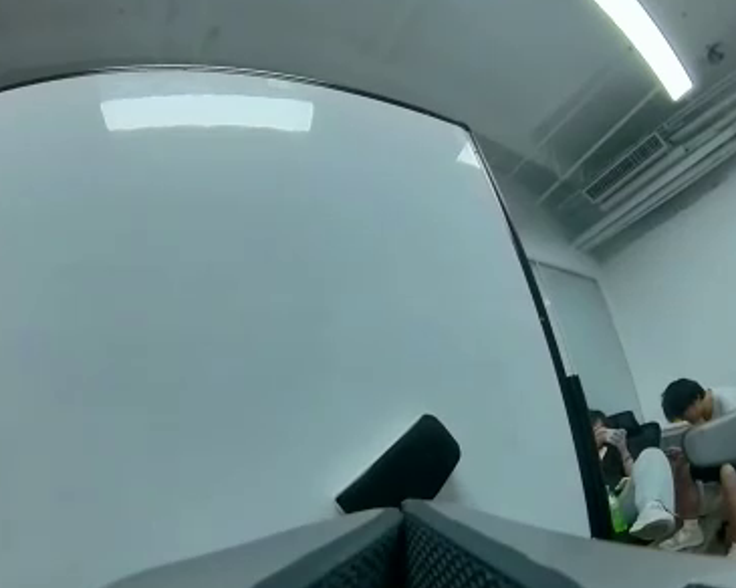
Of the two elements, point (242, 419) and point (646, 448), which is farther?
point (646, 448)

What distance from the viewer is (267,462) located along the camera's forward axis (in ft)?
0.678

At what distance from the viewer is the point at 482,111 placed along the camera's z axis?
239.0 centimetres

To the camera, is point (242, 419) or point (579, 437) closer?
point (242, 419)

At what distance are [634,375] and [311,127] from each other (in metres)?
3.667

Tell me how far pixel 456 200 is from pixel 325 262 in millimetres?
254

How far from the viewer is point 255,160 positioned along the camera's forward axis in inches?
14.50

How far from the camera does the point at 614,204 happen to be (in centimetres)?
264.8

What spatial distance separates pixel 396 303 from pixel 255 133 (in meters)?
0.300

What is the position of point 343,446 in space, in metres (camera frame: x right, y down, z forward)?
(-0.022, 0.124, 0.230)

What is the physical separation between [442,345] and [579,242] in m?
3.739

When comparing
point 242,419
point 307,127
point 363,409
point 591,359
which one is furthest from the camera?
point 591,359

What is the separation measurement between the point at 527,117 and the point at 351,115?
2.750 m

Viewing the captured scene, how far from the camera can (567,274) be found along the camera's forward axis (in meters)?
2.798

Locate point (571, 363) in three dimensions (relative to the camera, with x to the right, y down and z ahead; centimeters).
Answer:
(169.9, 53.0, 215.8)

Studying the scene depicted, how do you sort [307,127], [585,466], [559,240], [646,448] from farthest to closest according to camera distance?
[559,240]
[646,448]
[307,127]
[585,466]

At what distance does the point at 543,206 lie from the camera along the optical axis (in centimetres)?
326.7

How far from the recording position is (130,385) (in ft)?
0.670

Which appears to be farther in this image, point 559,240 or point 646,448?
point 559,240

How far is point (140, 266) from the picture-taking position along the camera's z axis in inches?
10.08

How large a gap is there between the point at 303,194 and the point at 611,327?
3.633 meters

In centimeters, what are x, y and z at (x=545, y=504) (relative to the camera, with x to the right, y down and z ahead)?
(19.6, 22.9, 25.0)

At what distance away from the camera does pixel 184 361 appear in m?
0.228
